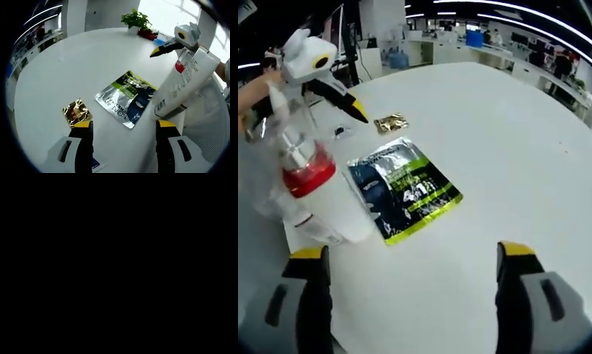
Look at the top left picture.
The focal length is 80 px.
how much further is the small gold packet located at (x=76, y=112) than the tall white tube located at (x=183, y=86) from the cam
Report lengths in metres. No need to be exact.
0.07

Which is farther from the spot the photo was taken from, the spot at pixel (x=146, y=123) or the white bench located at (x=71, y=61)?
white bench located at (x=71, y=61)

Which has more distance from the camera: the spot at pixel (x=87, y=109) or the spot at pixel (x=117, y=87)?
spot at pixel (x=117, y=87)

Which one is less deep in the scene, the spot at pixel (x=99, y=56) or the spot at pixel (x=119, y=125)?
spot at pixel (x=119, y=125)

